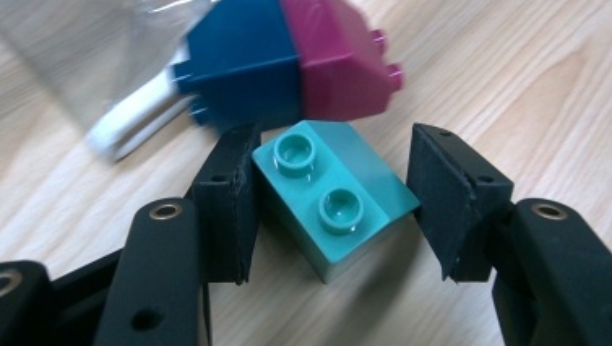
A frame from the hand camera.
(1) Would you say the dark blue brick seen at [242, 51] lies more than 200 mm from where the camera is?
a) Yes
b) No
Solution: b
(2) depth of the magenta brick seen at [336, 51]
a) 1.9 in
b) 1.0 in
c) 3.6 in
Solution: c
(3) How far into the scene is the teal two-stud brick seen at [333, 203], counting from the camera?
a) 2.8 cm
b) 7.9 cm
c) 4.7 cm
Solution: b
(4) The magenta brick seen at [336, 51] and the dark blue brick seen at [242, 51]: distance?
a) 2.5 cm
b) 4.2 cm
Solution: a
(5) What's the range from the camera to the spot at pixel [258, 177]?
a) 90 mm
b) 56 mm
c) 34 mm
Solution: a
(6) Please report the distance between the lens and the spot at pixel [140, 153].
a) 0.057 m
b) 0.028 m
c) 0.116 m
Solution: c
